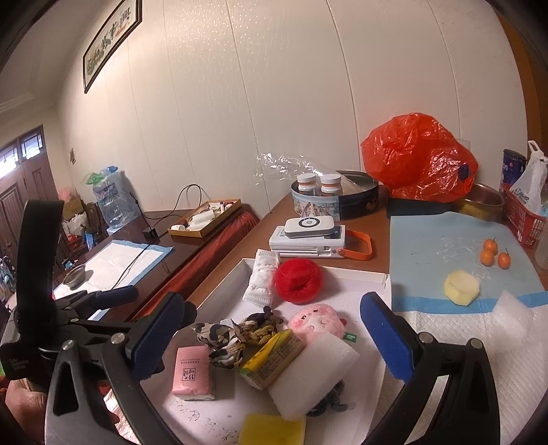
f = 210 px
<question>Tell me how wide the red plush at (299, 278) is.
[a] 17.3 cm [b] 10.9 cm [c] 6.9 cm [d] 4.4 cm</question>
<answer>c</answer>
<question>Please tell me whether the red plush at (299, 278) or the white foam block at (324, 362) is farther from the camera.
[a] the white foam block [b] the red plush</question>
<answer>b</answer>
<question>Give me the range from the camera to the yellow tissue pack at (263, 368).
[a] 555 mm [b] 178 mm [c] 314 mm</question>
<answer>b</answer>
